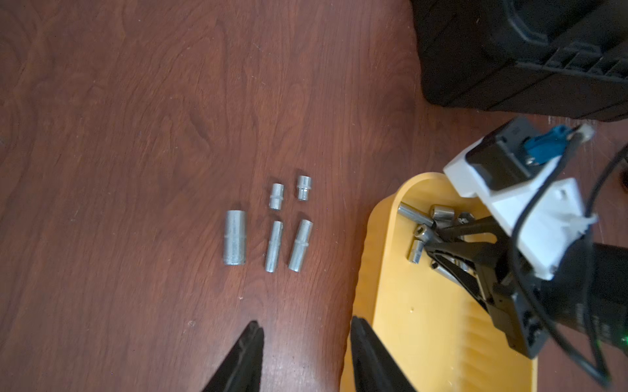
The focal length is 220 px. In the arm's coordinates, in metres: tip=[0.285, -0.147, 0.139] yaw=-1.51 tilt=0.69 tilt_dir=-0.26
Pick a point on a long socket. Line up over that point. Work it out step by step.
Long socket: pixel (299, 249)
Where the gripper would land: (277, 277)
Gap right in the image ≈ 0.020 m
Gap up in the image ≈ 0.026 m
Image right, in the arm's axes = (cos(yaw), sin(yaw)) = (cos(-1.51), sin(-1.51)) = (0.061, -0.998)
Image up, in the arm's axes = (-sin(yaw), cos(yaw)) = (0.998, 0.061)
Move = gap right * image right + gap up * image up = 0.020 * (0.061, -0.998) + 0.026 * (0.998, 0.061) = (0.027, -0.018) m
Target = tip + move = (0.285, -0.147) + (0.027, -0.018) = (0.312, -0.165) m
Distance to move = sqrt(0.027^2 + (-0.018)^2) = 0.032 m
Lined up before moving (within 0.02 m)? 0.032 >= 0.02, so no
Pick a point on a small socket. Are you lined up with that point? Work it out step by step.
Small socket: pixel (278, 187)
Where the gripper would land: (277, 277)
Gap right in the image ≈ -0.003 m
Gap up in the image ≈ 0.084 m
Image right, in the arm's axes = (cos(yaw), sin(yaw)) = (cos(-1.51), sin(-1.51)) = (0.061, -0.998)
Image up, in the arm's axes = (-sin(yaw), cos(yaw)) = (0.998, 0.061)
Move = gap right * image right + gap up * image up = -0.003 * (0.061, -0.998) + 0.084 * (0.998, 0.061) = (0.084, 0.008) m
Target = tip + move = (0.285, -0.147) + (0.084, 0.008) = (0.369, -0.139) m
Distance to move = sqrt(0.084^2 + 0.008^2) = 0.084 m
Lined up (within 0.02 m)? 0.084 >= 0.02, so no
